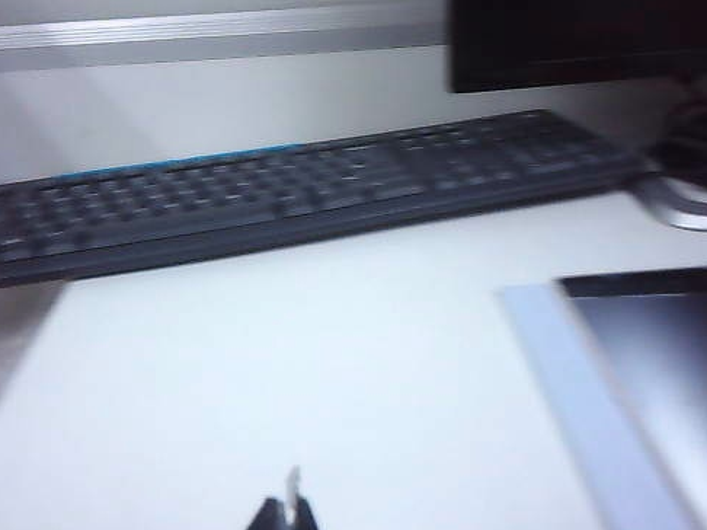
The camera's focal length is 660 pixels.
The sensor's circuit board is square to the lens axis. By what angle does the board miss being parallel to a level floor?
Roughly 60 deg.
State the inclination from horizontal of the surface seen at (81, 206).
Roughly 3 deg.
